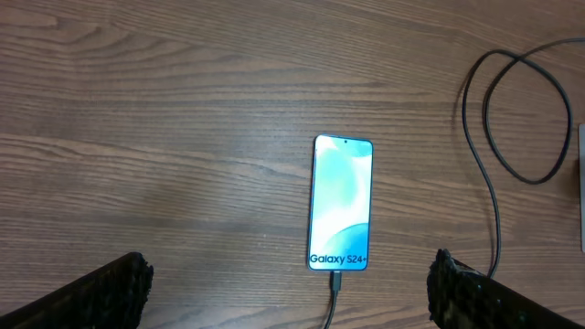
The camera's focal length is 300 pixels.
**Is the phone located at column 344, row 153 left or right of the robot hand?**
right

**Would the phone remain out ahead of the end effector after it moves 6 inches forward?**
Yes

